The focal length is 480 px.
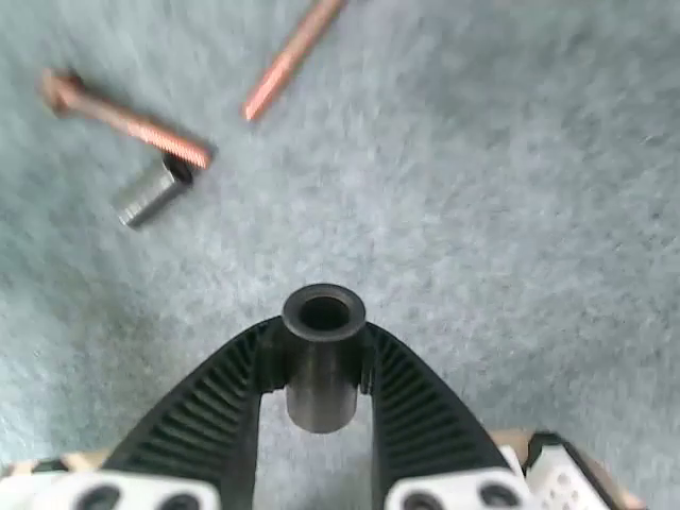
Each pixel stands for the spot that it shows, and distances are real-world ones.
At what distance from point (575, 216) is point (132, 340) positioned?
226 mm

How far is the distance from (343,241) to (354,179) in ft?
0.099

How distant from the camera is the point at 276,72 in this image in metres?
0.198

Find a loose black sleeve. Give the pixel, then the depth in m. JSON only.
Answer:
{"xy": [154, 192], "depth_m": 0.211}

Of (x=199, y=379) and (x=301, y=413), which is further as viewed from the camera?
(x=301, y=413)

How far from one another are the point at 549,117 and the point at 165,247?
0.186 meters

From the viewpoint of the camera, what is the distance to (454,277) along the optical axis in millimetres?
226

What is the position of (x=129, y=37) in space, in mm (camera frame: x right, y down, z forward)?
(-95, -94, 207)

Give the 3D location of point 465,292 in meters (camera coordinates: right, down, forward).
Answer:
(0.055, 0.018, 0.227)

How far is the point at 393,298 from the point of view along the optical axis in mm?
232

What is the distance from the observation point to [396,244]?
22.4 cm

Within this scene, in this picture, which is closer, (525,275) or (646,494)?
(525,275)

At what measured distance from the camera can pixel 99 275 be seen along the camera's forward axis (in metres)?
0.243

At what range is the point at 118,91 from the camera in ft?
0.705

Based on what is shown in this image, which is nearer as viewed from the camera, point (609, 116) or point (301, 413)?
point (301, 413)

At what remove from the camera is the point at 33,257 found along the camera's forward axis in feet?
0.800

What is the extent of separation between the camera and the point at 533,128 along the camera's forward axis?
0.203 meters

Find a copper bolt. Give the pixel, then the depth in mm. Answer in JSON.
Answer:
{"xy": [122, 117], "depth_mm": 208}

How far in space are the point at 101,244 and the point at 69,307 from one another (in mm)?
41
